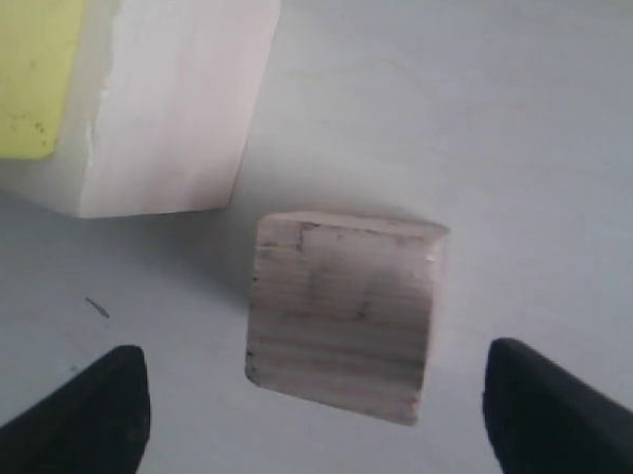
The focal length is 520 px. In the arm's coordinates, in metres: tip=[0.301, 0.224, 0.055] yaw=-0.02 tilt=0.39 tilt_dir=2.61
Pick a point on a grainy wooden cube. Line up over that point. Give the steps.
Grainy wooden cube: pixel (344, 313)
Where the gripper would land: (345, 346)
Error right in the picture ≈ -0.001 m
Error up in the picture ≈ 0.009 m
Picture right, in the arm's axes = (cos(yaw), sin(yaw)) = (cos(-0.02), sin(-0.02)) = (1.000, -0.020)
Picture up, in the arm's axes = (-sin(yaw), cos(yaw)) = (0.020, 1.000)
Move = error right · picture right + error up · picture up = -0.001 · (1.000, -0.020) + 0.009 · (0.020, 1.000) = (-0.001, 0.009) m
Goal = tip + move = (0.301, 0.224) + (-0.001, 0.009) = (0.300, 0.233) m
Length of the move = √((-0.001)² + 0.009²) = 0.009 m
Already lined up (within 0.02 m)? 0.009 < 0.02, so yes
